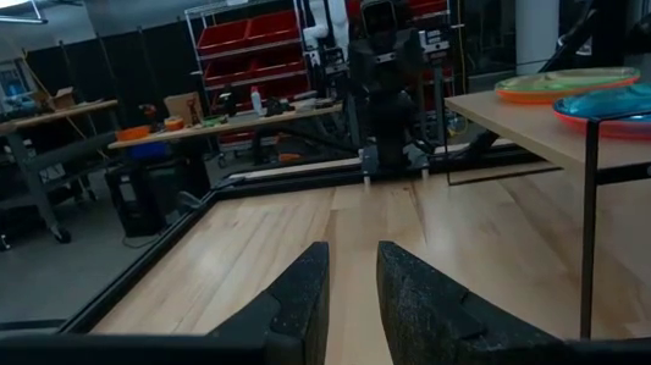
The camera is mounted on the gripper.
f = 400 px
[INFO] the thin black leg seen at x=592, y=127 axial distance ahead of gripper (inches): 6
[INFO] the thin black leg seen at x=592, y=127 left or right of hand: right
